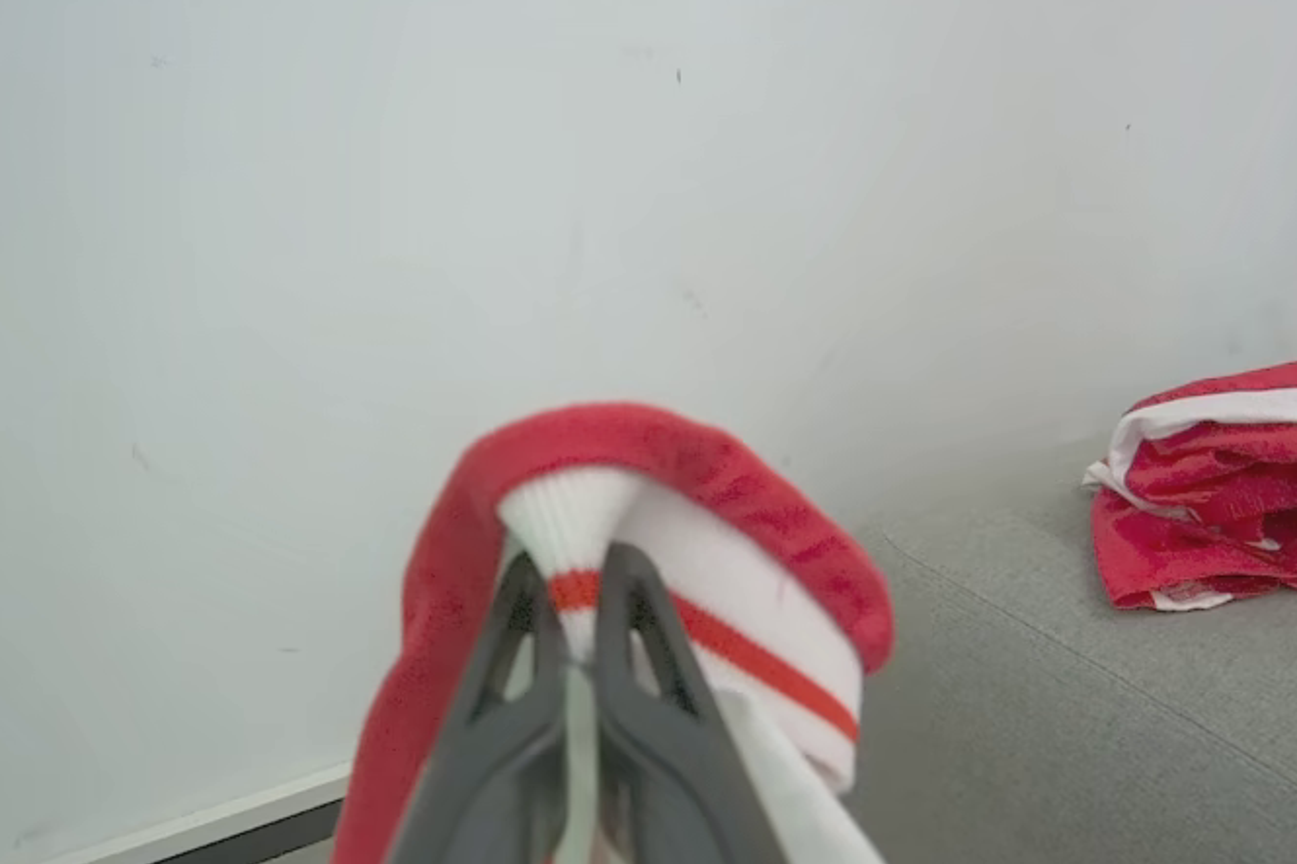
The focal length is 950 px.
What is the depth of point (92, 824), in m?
0.717
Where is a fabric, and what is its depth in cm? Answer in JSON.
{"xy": [1253, 484], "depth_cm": 51.3}
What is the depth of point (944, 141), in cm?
83.9
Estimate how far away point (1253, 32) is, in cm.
96.9
